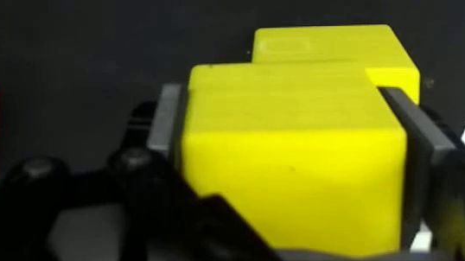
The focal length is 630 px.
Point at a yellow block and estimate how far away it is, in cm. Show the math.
Pixel: (292, 130)
Edge pixels: (181, 147), (404, 161)
Size in pixels = sqrt((404 - 181)^2 + (161 - 147)^2) = 223 px
True size: about 5.0 cm
Distance from the camera = focal length * true size / size in pixels = 630 * 5.0 / 223 = 14.1 cm
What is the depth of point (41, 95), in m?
0.280
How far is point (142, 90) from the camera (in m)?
0.271
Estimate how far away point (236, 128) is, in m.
0.146
